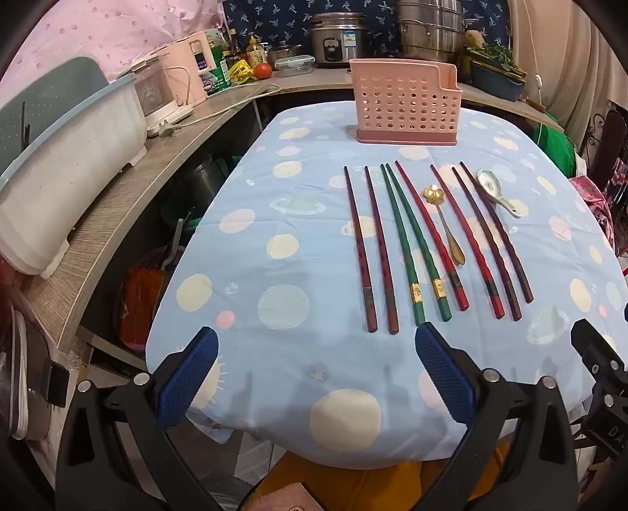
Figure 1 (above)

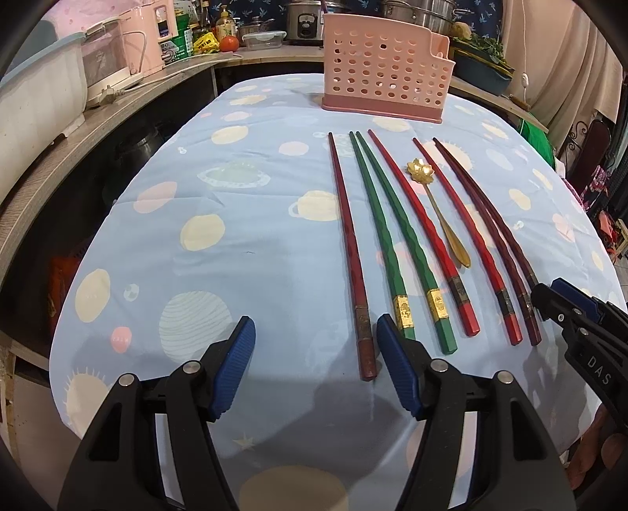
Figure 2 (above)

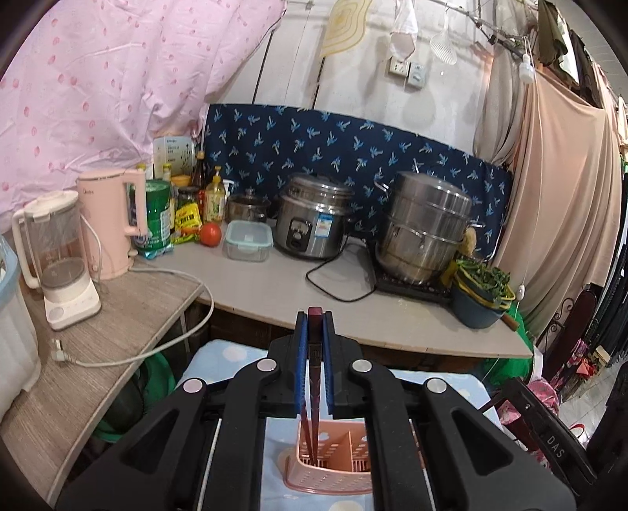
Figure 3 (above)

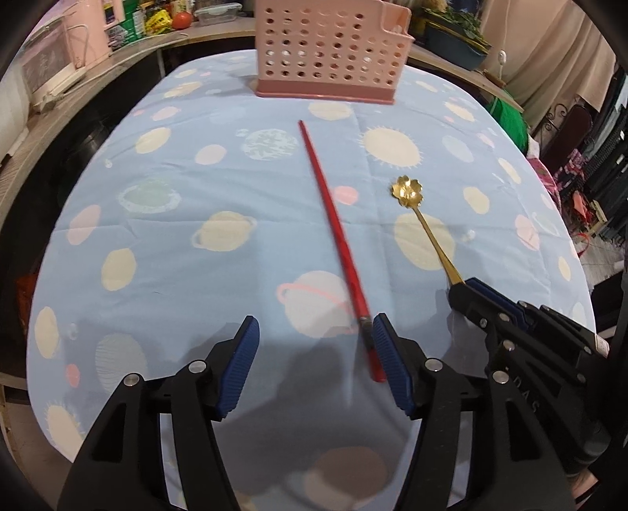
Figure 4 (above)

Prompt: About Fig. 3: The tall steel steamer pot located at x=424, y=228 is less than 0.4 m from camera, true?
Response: no

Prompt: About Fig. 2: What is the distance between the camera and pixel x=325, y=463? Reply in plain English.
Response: Pixel x=325, y=463 is at a depth of 0.082 m.

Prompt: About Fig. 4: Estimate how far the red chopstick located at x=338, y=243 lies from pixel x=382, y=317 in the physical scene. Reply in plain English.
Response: The Euclidean distance from pixel x=382, y=317 to the red chopstick located at x=338, y=243 measures 0.063 m.

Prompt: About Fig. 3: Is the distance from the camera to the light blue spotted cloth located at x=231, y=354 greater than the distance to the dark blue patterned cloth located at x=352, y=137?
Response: no

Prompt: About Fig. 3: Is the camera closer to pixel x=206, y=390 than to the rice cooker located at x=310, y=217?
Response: yes

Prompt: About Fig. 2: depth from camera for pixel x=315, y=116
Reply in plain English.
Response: The estimated depth of pixel x=315, y=116 from the camera is 0.277 m.

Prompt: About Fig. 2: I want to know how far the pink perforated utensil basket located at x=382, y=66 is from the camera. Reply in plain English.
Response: The pink perforated utensil basket located at x=382, y=66 is at a depth of 0.234 m.

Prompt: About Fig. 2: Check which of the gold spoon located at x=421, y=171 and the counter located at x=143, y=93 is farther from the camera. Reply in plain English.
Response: Out of the gold spoon located at x=421, y=171 and the counter located at x=143, y=93, the one further from the camera is the counter.

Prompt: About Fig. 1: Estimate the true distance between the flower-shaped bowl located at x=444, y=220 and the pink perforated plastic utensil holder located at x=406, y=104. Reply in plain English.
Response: Going straight from the flower-shaped bowl located at x=444, y=220 to the pink perforated plastic utensil holder located at x=406, y=104 covers 0.207 m.

